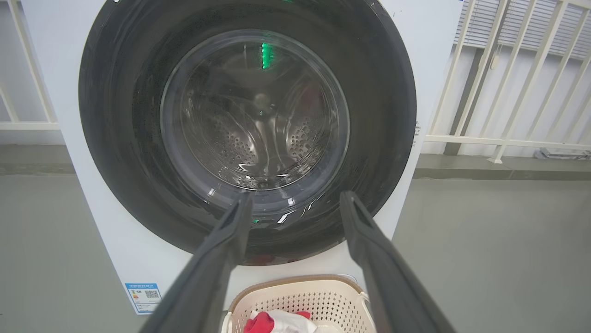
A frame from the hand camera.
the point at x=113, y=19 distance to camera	246 millimetres
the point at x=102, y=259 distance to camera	674 millimetres
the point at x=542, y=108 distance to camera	1275 millimetres
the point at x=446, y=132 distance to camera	1423 millimetres
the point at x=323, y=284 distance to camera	513 millimetres
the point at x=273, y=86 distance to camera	370 millimetres
